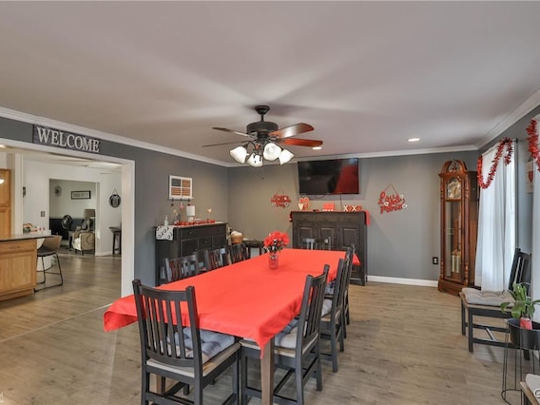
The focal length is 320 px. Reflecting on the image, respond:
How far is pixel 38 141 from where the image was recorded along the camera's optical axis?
3419 millimetres

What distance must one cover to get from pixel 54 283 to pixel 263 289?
5058mm

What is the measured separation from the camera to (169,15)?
164 cm

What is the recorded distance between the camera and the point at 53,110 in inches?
126

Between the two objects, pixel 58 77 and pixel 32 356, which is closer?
pixel 58 77

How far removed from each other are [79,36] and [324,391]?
2897 millimetres

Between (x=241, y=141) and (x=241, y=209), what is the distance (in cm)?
266

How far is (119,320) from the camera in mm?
2201

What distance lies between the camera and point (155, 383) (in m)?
2.57

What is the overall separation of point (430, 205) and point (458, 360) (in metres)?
3.18

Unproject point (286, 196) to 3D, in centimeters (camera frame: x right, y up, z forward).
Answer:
(34, 13, 662)

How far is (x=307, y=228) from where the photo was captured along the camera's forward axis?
603 cm

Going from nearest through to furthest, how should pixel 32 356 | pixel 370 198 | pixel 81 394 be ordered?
pixel 81 394 → pixel 32 356 → pixel 370 198

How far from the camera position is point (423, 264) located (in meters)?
5.61

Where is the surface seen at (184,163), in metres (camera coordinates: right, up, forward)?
(-1.55, 0.72, 5.78)

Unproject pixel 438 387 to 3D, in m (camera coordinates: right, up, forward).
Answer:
(1.30, -1.42, 2.49)

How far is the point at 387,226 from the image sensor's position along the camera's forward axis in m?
5.84

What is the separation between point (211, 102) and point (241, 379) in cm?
232

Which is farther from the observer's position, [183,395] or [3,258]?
[3,258]

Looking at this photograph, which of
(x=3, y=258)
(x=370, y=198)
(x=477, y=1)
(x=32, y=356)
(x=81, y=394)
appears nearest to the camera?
(x=477, y=1)

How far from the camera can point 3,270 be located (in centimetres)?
457

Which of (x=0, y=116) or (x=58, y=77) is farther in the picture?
(x=0, y=116)

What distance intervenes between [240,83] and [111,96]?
4.00 ft
